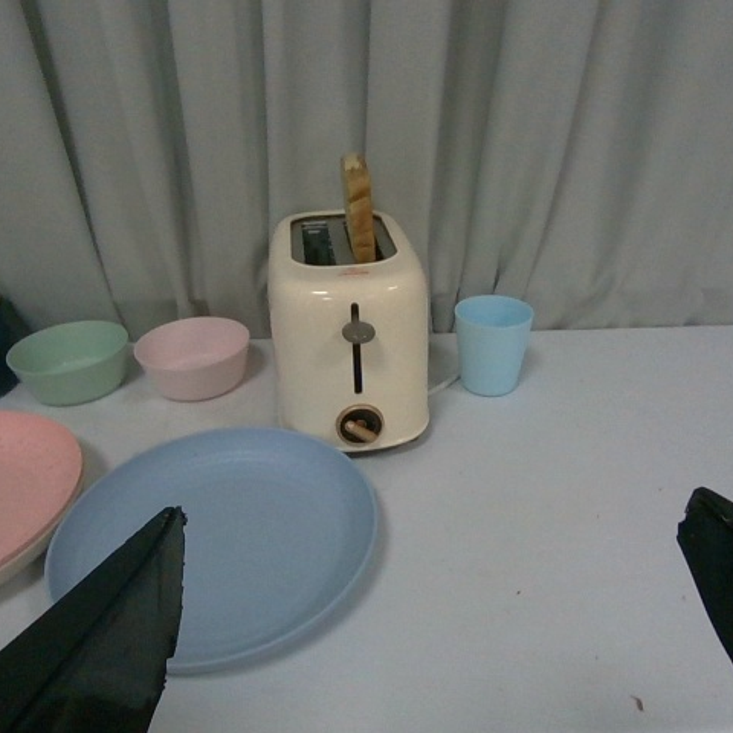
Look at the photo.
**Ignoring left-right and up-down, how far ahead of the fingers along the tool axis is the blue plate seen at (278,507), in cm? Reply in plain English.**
The remaining forward travel before the fingers are even with the blue plate seen at (278,507) is 28.5 cm.

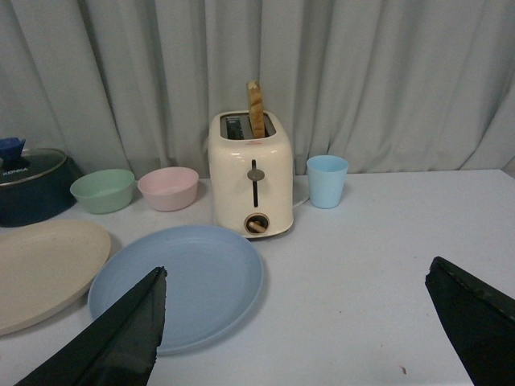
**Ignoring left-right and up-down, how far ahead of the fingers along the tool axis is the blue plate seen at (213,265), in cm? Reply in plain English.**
The remaining forward travel before the fingers are even with the blue plate seen at (213,265) is 28.7 cm.

